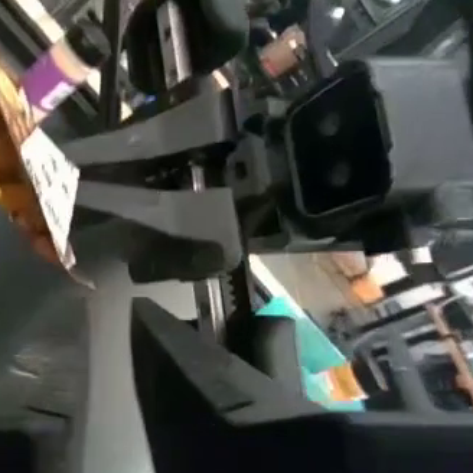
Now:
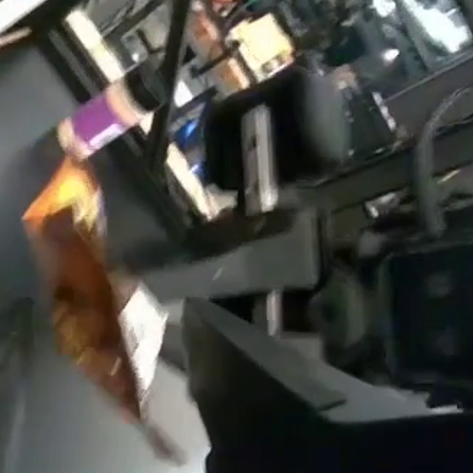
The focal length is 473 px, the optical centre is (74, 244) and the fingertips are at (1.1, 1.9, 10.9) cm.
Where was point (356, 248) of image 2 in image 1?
[264, 114]
